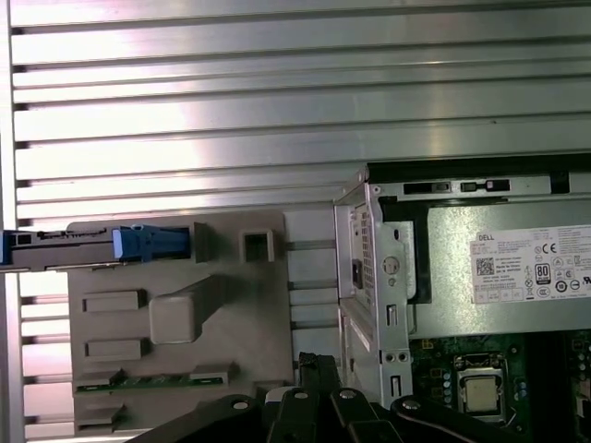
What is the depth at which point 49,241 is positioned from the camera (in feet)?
0.70

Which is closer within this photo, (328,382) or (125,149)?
(328,382)

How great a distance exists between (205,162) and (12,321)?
253mm

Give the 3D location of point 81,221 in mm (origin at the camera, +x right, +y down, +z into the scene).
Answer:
(-216, -4, 366)

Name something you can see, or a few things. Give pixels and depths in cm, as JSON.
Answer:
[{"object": "disk", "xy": [65, 244], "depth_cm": 21.4}]

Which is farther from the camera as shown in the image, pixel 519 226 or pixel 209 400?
pixel 209 400

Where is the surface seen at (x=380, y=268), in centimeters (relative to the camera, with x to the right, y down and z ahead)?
(4.6, 2.3, 19.7)

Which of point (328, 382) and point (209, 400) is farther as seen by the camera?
point (209, 400)

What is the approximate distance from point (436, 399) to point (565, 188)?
233 mm

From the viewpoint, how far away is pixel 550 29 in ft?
1.25

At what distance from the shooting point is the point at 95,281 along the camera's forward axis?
1.183 ft

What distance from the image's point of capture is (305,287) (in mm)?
370

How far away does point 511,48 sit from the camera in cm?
38.0

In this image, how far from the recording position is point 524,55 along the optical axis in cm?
37.9

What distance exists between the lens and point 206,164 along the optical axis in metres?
0.37

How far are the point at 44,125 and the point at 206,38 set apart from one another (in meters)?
0.19

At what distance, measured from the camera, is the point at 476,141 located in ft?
1.23

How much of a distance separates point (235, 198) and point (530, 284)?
262 millimetres
